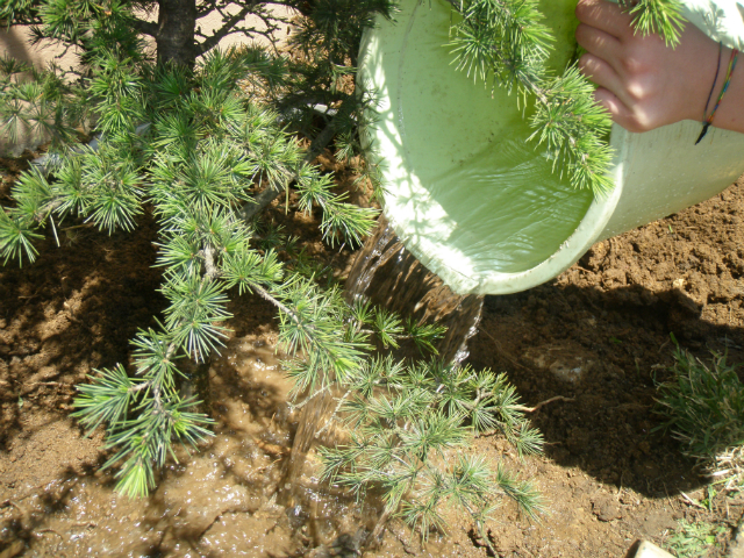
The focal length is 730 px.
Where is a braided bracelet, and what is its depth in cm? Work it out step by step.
Position in the image: (720, 94)
Edge pixels: (696, 144), (734, 49)
Size in the image = sqrt((734 - 696)^2 + (144 - 49)^2) = 102 px
Actual size ≈ 6.2 cm
Distance = focal length * actual size / size in the image = 730 * 6.2 / 102 = 44.4 cm
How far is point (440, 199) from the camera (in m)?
0.567
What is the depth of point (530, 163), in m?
0.577
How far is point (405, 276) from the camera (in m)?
0.634
